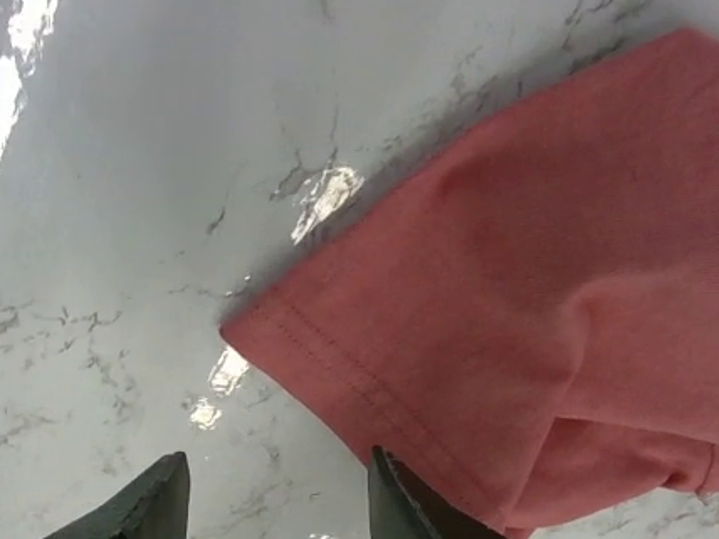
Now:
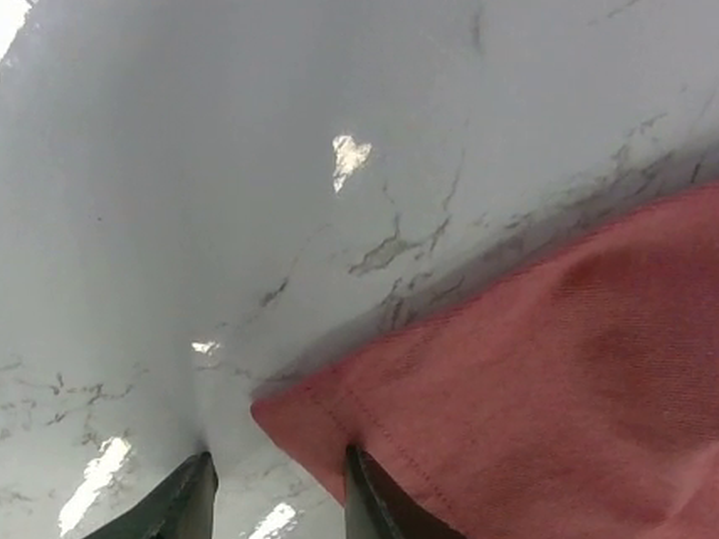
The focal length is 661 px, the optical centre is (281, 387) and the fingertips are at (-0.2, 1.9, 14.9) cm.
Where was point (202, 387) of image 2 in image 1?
[174, 307]
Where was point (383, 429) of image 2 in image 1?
[327, 336]
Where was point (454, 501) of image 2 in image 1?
[399, 392]
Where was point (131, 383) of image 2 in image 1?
[119, 310]
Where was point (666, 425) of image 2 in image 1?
[542, 294]
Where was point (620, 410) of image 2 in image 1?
[508, 289]
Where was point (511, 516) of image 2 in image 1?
[447, 396]
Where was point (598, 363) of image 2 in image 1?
[481, 253]
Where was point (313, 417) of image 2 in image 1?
[267, 330]
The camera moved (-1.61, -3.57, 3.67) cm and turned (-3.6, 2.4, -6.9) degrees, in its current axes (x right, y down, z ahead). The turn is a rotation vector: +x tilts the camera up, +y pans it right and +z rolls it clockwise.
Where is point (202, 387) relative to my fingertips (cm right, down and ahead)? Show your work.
Same point in image 1: (174, 307)
Lens distortion: small
Without the rotation = (174, 307) rotated by (3.6, -2.4, 6.9) degrees = (157, 250)
Parallax in y = 250 - 387 = -137 px
Pixels from centre = 250 - 387 = -137 px
Depth = (focal length * move down - pixels from centre * move ahead) / parallax = (661 * (-3.57) - (-137) * 3.67) / (-137) = (-2359.77 - (-502.79)) / (-137) = -1856.98 / (-137) = 13.6 cm
Right of the camera = (x - centre x) * depth / focal length = (202 - 281) * 13.6 / 661 = -1.6 cm
Down from the camera = (y - centre y) * depth / focal length = (387 - 387) * 13.6 / 661 = 0.0 cm
From the fingertips = (right, down, depth) - fingertips = (-1.6, 0.0, 13.6) - (-0.2, 1.9, 14.9) = (-1.4, -1.9, -1.3) cm
Would the fingertips close on that exact spot? no
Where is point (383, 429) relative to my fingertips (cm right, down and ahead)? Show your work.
Same point in image 1: (327, 336)
Lens distortion: small
Without the rotation = (327, 336) rotated by (3.6, -2.4, 6.9) degrees = (308, 298)
Parallax in y = 298 - 429 = -131 px
Pixels from centre = 298 - 387 = -89 px
Depth = (focal length * move down - pixels from centre * move ahead) / parallax = (661 * (-3.57) - (-89) * 3.67) / (-131) = (-2359.77 - (-326.63)) / (-131) = -2033.14 / (-131) = 15.5 cm
Right of the camera = (x - centre x) * depth / focal length = (383 - 281) * 15.5 / 661 = 2.4 cm
Down from the camera = (y - centre y) * depth / focal length = (429 - 387) * 15.5 / 661 = 1.0 cm
From the fingertips = (right, down, depth) - fingertips = (2.4, 1.0, 15.5) - (-0.2, 1.9, 14.9) = (2.6, -0.9, 0.6) cm
Would the fingertips close on that exact spot? maybe
